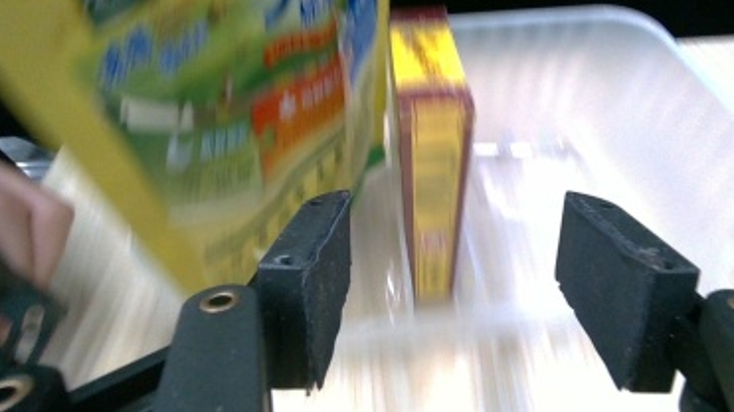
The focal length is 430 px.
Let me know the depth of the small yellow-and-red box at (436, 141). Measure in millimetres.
Roughly 139 millimetres
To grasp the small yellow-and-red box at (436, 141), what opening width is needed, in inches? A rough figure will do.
Roughly 1 inch
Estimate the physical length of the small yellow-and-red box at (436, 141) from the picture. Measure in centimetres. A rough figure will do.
Roughly 13 centimetres
